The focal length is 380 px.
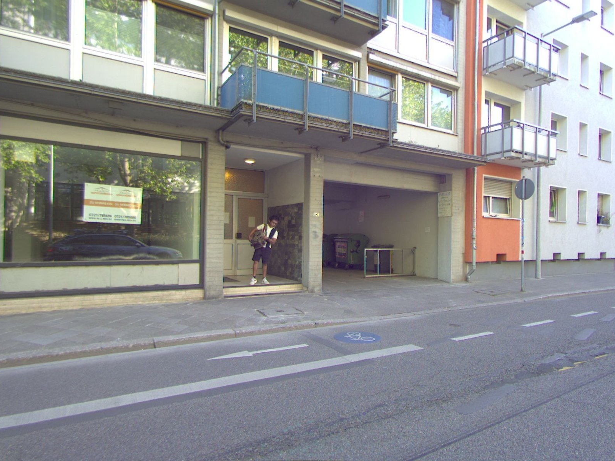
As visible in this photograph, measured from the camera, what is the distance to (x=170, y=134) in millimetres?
7770

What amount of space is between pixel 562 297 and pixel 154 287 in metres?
10.0

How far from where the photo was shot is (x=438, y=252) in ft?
40.8

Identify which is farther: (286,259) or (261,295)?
(286,259)

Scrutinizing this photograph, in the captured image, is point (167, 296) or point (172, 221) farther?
point (172, 221)

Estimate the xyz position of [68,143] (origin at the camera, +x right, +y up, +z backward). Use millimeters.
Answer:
(-4413, 1534, -7004)

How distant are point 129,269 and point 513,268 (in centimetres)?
1273

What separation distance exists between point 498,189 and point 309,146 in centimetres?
806

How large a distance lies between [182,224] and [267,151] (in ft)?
9.04

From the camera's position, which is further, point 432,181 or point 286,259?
point 432,181

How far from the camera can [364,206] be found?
16.1 metres

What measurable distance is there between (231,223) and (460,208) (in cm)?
737

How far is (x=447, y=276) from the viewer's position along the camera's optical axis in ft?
39.7

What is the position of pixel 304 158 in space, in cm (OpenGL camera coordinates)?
(-8, 175, -955)

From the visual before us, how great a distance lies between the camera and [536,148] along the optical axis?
1232 cm

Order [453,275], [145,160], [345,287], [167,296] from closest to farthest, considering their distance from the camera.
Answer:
[167,296] < [145,160] < [345,287] < [453,275]

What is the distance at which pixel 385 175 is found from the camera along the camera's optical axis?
1142 cm

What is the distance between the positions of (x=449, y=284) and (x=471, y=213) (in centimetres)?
247

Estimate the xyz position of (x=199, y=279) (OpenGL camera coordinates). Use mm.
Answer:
(-2333, -1007, -8139)

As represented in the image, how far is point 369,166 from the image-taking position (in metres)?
11.1

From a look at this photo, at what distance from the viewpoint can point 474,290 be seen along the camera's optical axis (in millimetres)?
10363

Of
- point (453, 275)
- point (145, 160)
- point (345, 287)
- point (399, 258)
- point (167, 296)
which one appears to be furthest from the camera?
point (399, 258)

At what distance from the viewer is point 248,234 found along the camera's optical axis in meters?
9.17
